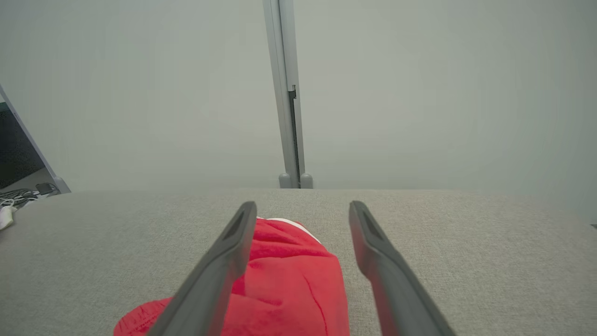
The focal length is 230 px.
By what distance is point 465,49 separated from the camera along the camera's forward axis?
0.509m

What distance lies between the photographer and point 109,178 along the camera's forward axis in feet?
2.928

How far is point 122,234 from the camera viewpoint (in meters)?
0.335

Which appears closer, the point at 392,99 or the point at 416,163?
the point at 392,99

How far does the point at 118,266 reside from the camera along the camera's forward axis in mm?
276

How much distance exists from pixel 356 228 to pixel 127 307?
259 mm

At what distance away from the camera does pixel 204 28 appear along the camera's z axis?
22.74 inches

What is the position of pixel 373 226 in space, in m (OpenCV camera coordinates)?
(0.029, 0.015, 0.088)

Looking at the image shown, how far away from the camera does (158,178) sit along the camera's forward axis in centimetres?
85.4

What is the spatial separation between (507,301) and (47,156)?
1388 millimetres

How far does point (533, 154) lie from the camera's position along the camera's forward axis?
59.9 centimetres

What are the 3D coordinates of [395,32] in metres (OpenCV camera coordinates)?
(0.224, -0.352, 0.518)

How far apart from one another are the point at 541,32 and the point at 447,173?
372 millimetres

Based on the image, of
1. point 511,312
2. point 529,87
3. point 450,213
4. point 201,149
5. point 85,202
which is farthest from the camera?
point 201,149

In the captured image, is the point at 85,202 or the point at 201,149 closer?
the point at 85,202

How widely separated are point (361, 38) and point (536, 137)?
524 millimetres

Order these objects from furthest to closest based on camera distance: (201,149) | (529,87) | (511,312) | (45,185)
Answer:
1. (45,185)
2. (201,149)
3. (529,87)
4. (511,312)

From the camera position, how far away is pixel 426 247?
0.273 m

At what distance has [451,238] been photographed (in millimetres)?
284

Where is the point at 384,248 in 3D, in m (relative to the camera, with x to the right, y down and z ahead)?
(0.030, 0.021, 0.080)

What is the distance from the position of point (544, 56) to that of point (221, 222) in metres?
0.768

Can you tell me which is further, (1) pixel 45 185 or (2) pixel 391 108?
(1) pixel 45 185

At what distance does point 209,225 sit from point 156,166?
63.5cm
